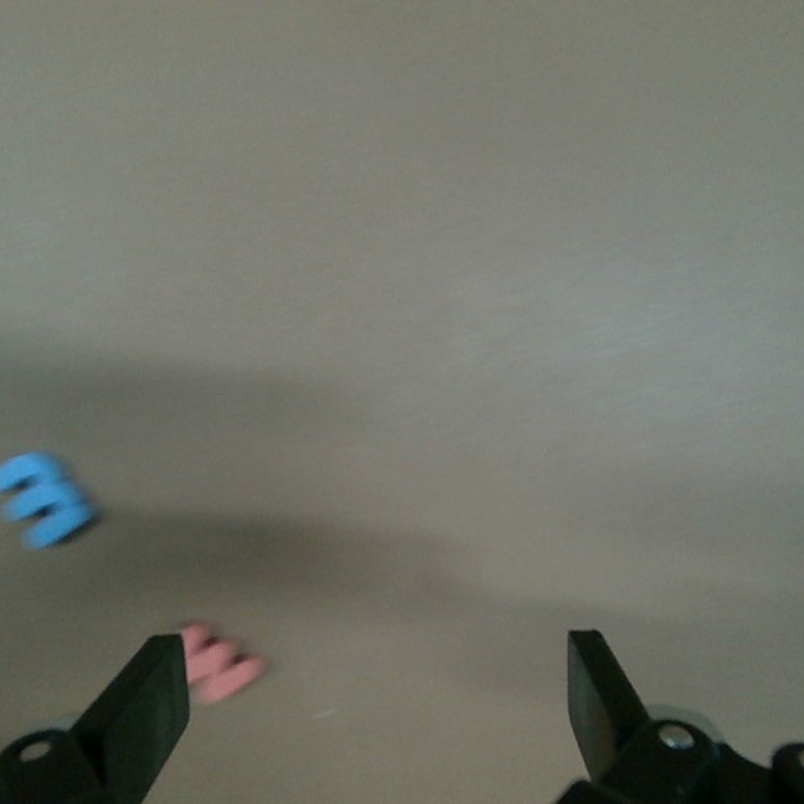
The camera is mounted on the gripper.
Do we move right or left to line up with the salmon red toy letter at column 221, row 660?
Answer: Left
